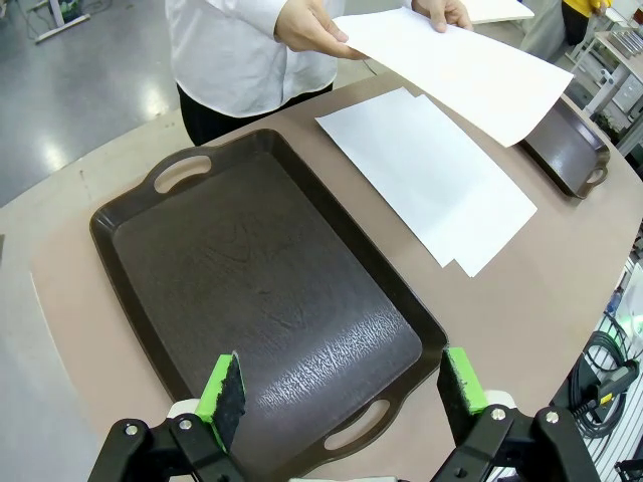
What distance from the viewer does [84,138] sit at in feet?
5.026

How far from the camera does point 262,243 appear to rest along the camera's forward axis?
17.43 inches

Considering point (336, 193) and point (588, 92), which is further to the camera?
point (588, 92)

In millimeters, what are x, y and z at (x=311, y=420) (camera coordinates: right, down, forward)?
(-10, 187, 362)

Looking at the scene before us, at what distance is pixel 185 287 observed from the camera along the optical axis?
1.327 ft

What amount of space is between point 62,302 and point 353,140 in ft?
1.559

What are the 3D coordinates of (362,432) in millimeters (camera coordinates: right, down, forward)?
(45, 201, 357)

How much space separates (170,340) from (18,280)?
1393mm

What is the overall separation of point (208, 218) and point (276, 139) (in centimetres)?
14.8

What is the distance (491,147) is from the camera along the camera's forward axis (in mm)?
596

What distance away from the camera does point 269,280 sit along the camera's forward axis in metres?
0.423

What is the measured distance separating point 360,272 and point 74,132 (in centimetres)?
184.7

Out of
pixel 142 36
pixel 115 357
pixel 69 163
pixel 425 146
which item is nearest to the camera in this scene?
pixel 115 357

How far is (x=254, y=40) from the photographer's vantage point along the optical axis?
0.500 metres

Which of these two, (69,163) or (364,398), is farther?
(69,163)

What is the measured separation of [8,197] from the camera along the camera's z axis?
1.320m

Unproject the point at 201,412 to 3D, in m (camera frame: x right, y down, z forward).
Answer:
(-0.036, 0.050, 0.098)

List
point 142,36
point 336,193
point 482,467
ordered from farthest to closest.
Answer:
point 142,36, point 336,193, point 482,467

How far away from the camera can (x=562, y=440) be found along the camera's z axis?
7.1 cm

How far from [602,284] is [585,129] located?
39.8 cm

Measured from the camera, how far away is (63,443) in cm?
96.6

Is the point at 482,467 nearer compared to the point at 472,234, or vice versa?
the point at 482,467

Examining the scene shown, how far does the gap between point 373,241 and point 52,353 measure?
1.358 meters
